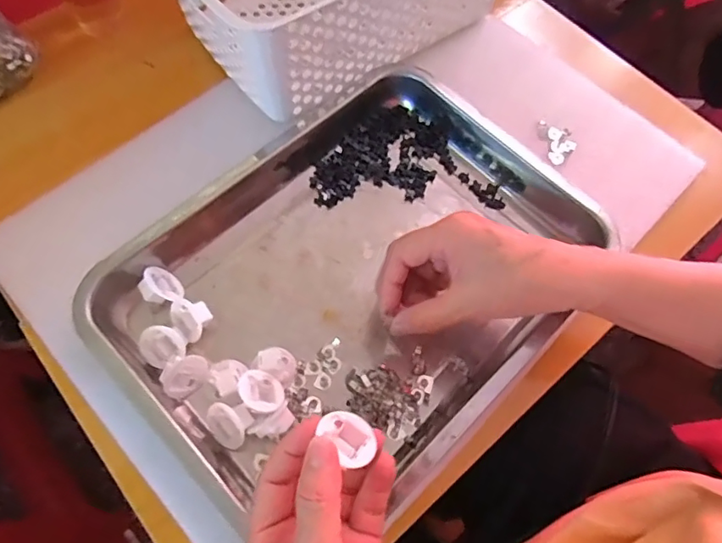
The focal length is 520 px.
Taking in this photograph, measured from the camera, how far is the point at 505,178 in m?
0.476

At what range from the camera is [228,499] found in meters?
0.331

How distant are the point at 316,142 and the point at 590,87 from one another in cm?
29.3

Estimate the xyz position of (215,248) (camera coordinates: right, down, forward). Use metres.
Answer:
(-0.123, -0.020, 0.441)

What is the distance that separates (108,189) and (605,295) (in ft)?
1.383

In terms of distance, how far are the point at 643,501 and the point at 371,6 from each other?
436mm

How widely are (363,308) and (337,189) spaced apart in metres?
0.114

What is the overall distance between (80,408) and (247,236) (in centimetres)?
18.3

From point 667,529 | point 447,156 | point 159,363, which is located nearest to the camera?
point 667,529

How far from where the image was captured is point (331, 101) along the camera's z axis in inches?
19.73

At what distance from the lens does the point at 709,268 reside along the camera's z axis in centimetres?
34.2

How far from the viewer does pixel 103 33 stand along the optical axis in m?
0.553

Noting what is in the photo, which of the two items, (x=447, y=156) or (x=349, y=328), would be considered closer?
(x=349, y=328)

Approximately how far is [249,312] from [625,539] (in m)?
0.310

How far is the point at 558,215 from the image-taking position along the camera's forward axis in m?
0.448

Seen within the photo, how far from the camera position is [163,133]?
0.493 meters

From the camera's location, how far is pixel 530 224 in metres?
0.464

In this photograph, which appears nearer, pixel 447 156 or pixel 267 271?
pixel 267 271

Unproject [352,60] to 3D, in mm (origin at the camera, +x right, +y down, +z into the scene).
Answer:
(-8, -195, 481)

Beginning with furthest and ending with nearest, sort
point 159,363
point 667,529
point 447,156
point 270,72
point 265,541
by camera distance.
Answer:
point 447,156 > point 270,72 > point 159,363 > point 667,529 > point 265,541

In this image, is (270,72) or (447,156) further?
(447,156)

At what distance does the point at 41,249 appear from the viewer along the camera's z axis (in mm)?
438

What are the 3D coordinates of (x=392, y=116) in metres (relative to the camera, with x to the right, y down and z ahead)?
(0.031, -0.148, 0.499)
